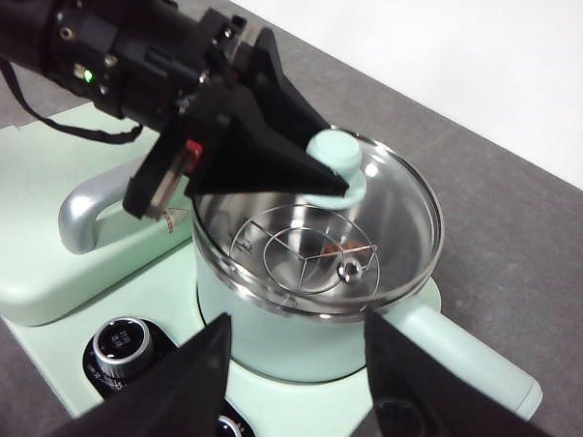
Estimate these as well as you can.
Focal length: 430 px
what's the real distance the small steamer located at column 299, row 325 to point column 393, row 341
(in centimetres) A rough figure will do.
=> 13
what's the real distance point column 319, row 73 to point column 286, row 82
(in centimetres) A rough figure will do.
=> 46
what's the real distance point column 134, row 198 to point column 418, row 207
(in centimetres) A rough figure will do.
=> 18
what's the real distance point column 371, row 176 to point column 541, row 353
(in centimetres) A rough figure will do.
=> 23
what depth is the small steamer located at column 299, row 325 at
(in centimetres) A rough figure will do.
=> 23
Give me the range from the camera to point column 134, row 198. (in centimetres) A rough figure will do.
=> 19
